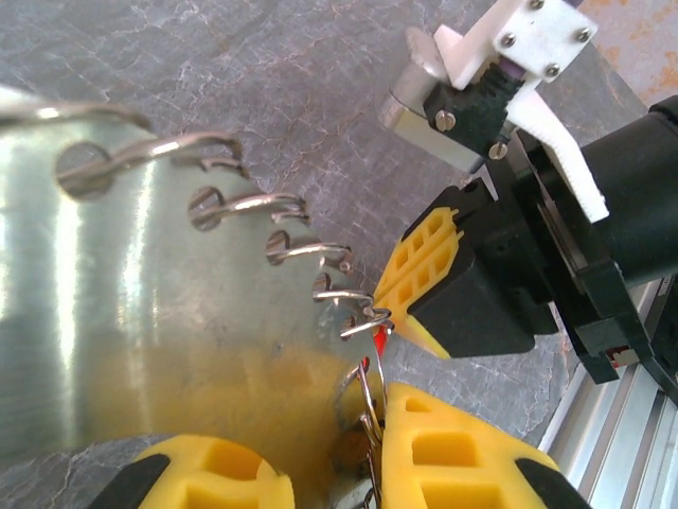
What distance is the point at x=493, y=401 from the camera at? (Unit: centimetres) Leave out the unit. 23.1
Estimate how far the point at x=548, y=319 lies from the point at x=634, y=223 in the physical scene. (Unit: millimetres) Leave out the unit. 52
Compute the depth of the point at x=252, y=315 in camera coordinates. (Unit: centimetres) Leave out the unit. 6.1
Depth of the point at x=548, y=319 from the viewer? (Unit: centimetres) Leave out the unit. 17.2
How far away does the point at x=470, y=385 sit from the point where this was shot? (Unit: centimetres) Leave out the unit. 22.8
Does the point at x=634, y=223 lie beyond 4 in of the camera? Yes.
